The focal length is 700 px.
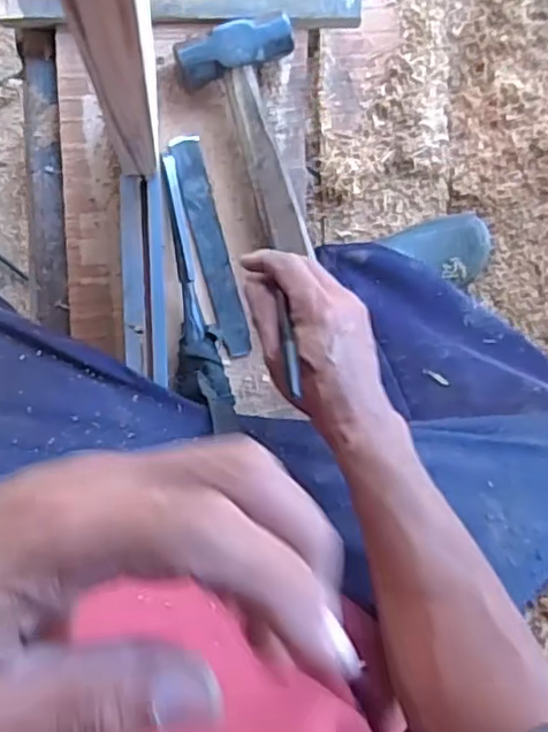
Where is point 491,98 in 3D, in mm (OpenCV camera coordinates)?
(307, -392, 1029)

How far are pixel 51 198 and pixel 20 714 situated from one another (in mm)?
558

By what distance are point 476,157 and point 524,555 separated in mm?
645

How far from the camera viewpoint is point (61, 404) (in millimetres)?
532

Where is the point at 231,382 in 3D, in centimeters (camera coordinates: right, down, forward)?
(-4.3, 1.3, 66.7)

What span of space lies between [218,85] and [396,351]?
1.103 feet

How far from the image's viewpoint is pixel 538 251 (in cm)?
99.5

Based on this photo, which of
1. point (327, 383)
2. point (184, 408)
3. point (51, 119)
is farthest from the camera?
point (51, 119)

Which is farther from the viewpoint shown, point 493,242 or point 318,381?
point 493,242

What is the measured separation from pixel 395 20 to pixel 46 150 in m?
0.637

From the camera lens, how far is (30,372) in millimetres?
543

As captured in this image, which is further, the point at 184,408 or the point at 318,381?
the point at 184,408

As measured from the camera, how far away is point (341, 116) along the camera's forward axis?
40.93 inches

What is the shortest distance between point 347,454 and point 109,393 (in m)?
0.198

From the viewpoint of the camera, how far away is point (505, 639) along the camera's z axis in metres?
0.423

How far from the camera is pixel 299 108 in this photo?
654 mm

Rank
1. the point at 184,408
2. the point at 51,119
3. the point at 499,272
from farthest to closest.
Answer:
the point at 499,272 > the point at 51,119 > the point at 184,408

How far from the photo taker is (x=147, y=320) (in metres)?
0.558

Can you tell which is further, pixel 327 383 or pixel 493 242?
pixel 493 242

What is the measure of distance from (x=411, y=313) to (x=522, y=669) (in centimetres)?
47.4

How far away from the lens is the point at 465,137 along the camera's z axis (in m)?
1.040

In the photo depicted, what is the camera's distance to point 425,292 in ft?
2.724

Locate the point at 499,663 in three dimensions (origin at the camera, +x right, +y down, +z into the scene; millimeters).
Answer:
(120, 161, 420)
